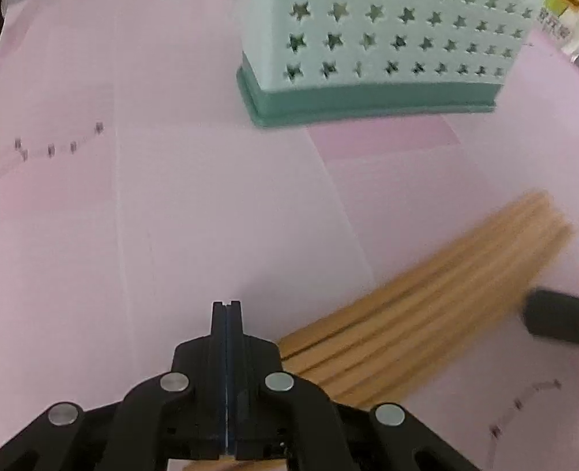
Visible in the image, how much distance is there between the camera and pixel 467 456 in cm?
10.9

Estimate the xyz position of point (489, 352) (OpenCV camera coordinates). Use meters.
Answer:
(0.090, 0.050, 0.131)

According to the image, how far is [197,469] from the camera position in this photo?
0.097m

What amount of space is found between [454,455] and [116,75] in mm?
240

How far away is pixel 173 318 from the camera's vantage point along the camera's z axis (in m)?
0.123

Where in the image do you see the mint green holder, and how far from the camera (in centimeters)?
(387, 27), 13.9 centimeters

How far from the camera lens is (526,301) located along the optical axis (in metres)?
0.145

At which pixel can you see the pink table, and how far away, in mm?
(121,183), 148 mm

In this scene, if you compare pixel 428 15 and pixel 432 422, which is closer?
pixel 432 422

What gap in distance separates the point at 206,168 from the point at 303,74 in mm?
63

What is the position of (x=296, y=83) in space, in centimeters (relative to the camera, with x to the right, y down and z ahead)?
(0.5, -7.0, 15.4)

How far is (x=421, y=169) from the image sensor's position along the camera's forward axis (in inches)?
6.83

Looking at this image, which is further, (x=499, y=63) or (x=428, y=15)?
(x=499, y=63)

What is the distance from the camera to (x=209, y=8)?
23.8 cm

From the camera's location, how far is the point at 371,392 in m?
0.117

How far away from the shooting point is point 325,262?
5.59 inches

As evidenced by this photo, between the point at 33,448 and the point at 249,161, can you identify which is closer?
the point at 33,448

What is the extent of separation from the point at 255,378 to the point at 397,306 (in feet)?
0.238

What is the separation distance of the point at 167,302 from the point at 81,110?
13.0 centimetres
